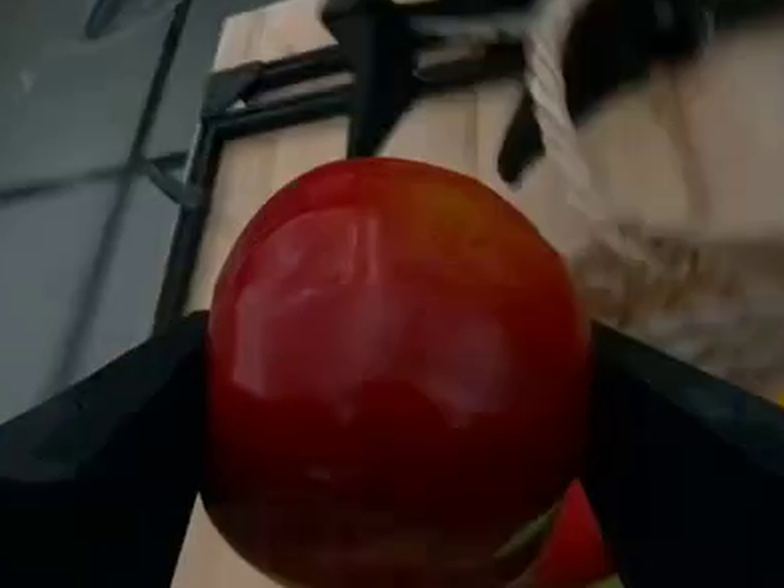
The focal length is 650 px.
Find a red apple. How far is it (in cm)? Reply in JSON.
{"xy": [391, 371], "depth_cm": 7.6}
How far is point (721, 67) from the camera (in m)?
0.440
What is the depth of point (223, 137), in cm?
62.1
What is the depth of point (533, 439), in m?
0.079
